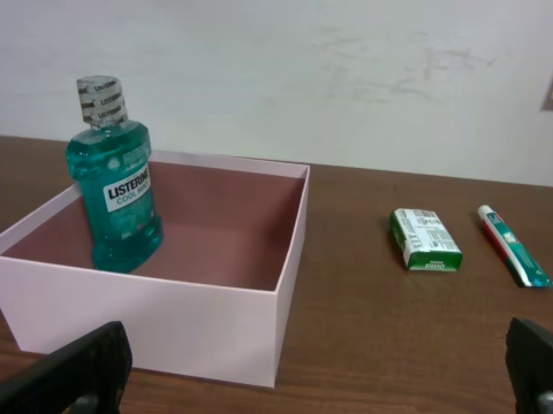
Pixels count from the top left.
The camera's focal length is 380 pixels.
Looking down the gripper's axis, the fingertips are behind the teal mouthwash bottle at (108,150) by 21.3 cm.
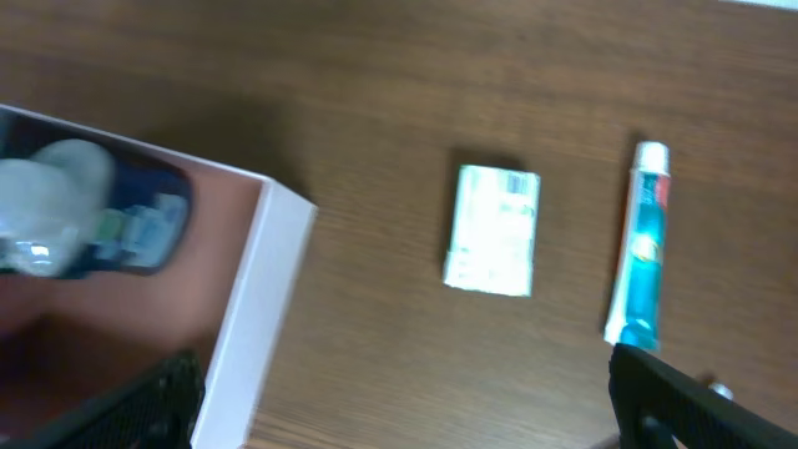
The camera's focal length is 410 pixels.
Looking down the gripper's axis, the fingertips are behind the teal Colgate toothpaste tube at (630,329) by 15.7 cm.
